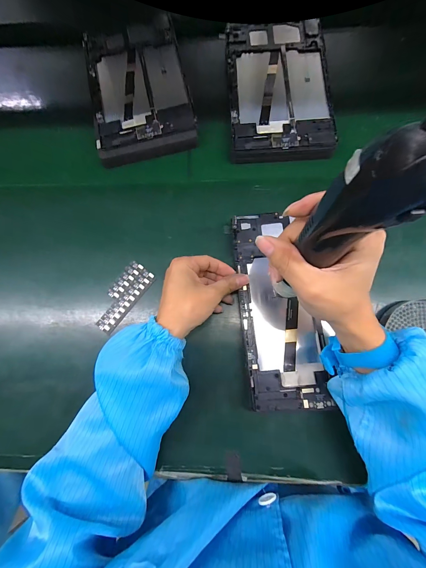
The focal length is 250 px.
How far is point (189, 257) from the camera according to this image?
0.967 ft

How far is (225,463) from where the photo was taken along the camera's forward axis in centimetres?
30.5

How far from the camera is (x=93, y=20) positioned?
0.900 meters

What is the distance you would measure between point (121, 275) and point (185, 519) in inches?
10.86

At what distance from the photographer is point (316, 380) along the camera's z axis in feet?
0.967

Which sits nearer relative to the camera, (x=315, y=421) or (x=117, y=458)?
(x=117, y=458)

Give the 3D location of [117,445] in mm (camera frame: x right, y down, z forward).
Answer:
(-93, 157, 247)

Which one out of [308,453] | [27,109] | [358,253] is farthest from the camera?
[27,109]

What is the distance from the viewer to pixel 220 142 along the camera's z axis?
15.68 inches

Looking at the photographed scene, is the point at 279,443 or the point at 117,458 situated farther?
the point at 279,443

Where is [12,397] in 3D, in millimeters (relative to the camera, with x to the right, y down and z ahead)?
(-268, 152, 340)

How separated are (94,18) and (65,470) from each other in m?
1.326

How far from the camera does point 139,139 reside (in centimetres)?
37.4

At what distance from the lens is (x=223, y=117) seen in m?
0.406

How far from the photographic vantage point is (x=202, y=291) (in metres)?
0.284

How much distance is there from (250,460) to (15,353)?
33.7cm

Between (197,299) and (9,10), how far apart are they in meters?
1.126

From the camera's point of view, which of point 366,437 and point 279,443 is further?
point 279,443

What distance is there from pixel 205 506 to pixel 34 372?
0.271m

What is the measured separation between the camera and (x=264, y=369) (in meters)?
0.301

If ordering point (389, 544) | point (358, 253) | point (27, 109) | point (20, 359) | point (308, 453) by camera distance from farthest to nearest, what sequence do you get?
point (27, 109) > point (20, 359) > point (308, 453) > point (389, 544) > point (358, 253)

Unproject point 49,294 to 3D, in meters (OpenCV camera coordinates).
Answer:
(-0.226, 0.015, 0.352)

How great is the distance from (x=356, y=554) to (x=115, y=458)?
24.1 cm
